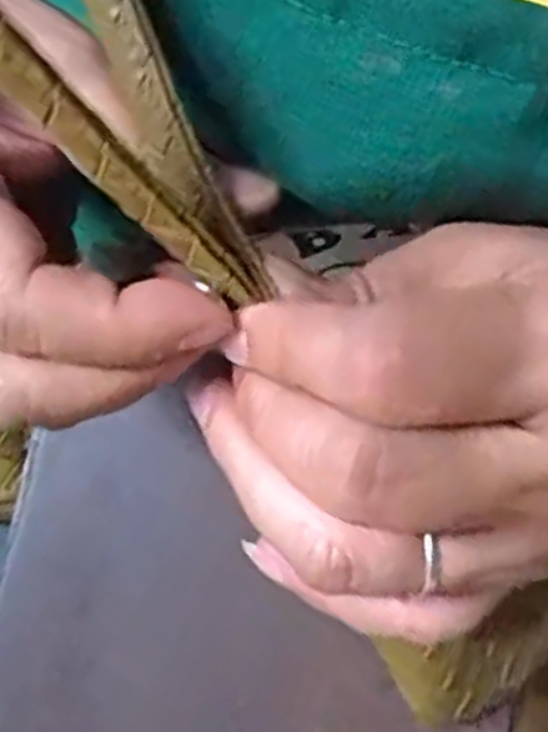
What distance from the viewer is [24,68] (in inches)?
4.90

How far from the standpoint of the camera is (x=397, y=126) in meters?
0.17

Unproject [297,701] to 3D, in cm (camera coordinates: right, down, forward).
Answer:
(0.5, 8.1, 25.1)

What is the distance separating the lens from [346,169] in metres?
0.18

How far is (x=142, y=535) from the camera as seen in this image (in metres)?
0.25

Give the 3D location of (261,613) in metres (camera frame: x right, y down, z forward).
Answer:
(-0.004, 0.060, 0.250)

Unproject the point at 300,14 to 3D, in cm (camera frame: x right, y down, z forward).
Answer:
(0.5, -6.4, 15.6)

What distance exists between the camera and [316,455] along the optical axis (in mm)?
150

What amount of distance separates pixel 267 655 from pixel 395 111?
0.15 metres

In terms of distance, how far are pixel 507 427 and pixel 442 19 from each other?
6.8 cm

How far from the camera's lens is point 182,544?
0.829 ft

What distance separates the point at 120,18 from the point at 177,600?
0.15m

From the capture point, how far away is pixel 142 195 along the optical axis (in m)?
0.14

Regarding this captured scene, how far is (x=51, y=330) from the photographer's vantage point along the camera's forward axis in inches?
6.00

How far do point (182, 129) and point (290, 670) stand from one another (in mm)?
150

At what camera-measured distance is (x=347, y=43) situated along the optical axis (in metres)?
0.16
